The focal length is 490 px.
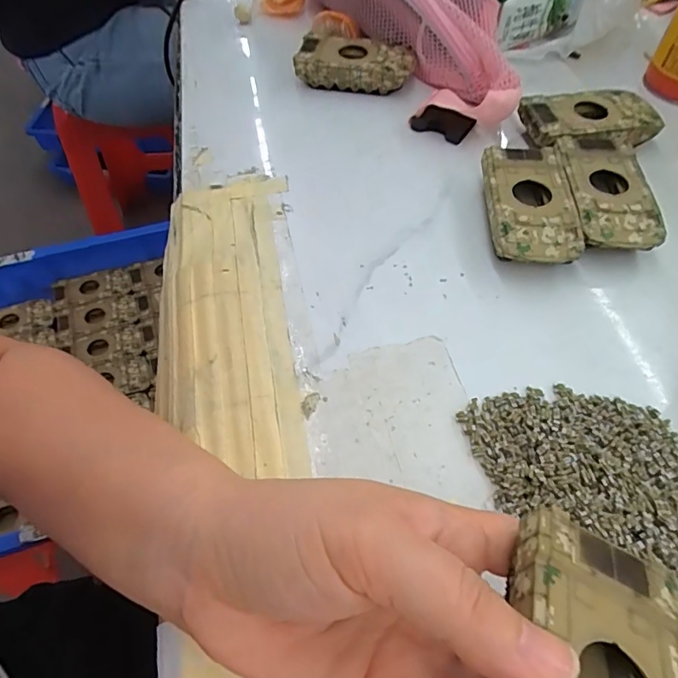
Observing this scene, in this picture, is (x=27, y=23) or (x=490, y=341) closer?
(x=490, y=341)

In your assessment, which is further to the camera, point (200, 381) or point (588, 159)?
point (588, 159)

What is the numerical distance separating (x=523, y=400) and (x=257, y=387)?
5.39 inches

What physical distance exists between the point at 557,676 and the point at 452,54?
417 mm

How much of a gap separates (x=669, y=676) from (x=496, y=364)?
0.510 ft

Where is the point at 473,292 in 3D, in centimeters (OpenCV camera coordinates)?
(8.2, -2.8, 29.8)

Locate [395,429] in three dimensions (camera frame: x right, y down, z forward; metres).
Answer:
(0.029, 0.046, 0.248)

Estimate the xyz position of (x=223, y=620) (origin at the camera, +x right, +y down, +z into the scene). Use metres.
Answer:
(-0.036, 0.086, 0.150)

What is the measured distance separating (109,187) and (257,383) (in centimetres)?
143.2

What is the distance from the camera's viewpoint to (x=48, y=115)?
53.00 inches

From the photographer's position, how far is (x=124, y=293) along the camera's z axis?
648 millimetres

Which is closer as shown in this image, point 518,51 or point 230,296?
point 230,296

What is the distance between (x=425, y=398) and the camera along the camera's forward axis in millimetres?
258

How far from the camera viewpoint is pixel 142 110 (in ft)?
2.874

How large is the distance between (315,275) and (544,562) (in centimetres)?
20.5

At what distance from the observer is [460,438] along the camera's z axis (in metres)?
0.245

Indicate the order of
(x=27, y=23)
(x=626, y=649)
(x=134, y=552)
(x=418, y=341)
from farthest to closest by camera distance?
1. (x=27, y=23)
2. (x=418, y=341)
3. (x=134, y=552)
4. (x=626, y=649)

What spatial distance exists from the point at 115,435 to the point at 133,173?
1.374 metres

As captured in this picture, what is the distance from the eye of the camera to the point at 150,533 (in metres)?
0.166

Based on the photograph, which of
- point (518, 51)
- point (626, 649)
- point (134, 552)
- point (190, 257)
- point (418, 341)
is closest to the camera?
point (626, 649)

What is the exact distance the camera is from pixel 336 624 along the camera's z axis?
15.4 cm

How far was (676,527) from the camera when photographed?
0.215 metres

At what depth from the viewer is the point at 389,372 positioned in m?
0.266
